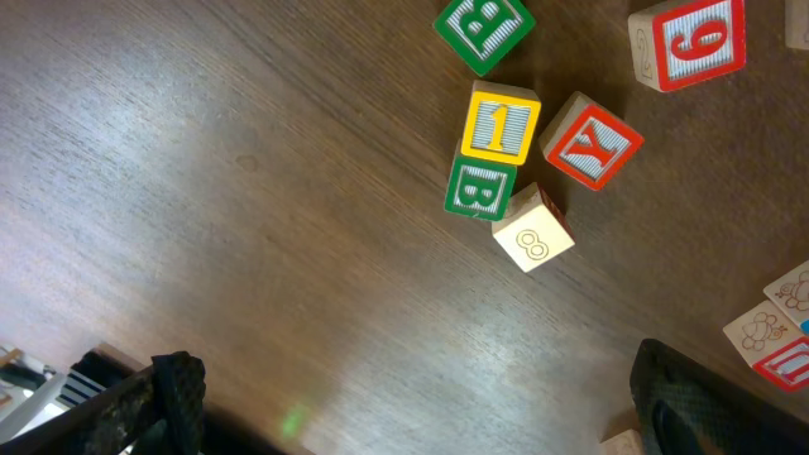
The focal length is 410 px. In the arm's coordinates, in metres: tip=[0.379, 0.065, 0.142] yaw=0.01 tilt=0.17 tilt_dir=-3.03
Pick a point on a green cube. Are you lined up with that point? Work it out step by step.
Green cube: pixel (482, 178)
Where the gripper would land: (444, 185)
Error right in the image ~ 0.018 m
Error up in the image ~ 0.005 m
Image right, in the arm's axes = (cos(yaw), sin(yaw)) = (cos(0.01), sin(0.01)) = (1.000, 0.010)
Image up, in the arm's axes = (-sin(yaw), cos(yaw)) = (-0.010, 1.000)
Move = error right * image right + error up * image up = 0.018 * (1.000, 0.010) + 0.005 * (-0.010, 1.000) = (0.018, 0.005) m
Goal = tip + move = (0.379, 0.065) + (0.018, 0.005) = (0.397, 0.070) m
Distance to move = sqrt(0.018**2 + 0.005**2) = 0.019 m
Lined up (within 0.02 m)? 0.019 < 0.02, so yes
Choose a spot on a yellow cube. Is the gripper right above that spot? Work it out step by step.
Yellow cube: pixel (503, 106)
Where the gripper would land: (444, 185)
Error right in the image ~ 0.024 m
Error up in the image ~ 0.039 m
Image right, in the arm's axes = (cos(yaw), sin(yaw)) = (cos(0.01), sin(0.01)) = (1.000, 0.010)
Image up, in the arm's axes = (-sin(yaw), cos(yaw)) = (-0.010, 1.000)
Move = error right * image right + error up * image up = 0.024 * (1.000, 0.010) + 0.039 * (-0.010, 1.000) = (0.024, 0.039) m
Goal = tip + move = (0.379, 0.065) + (0.024, 0.039) = (0.403, 0.104) m
Distance to move = sqrt(0.024**2 + 0.039**2) = 0.046 m
Lined up (within 0.02 m)? 0.046 >= 0.02, so no
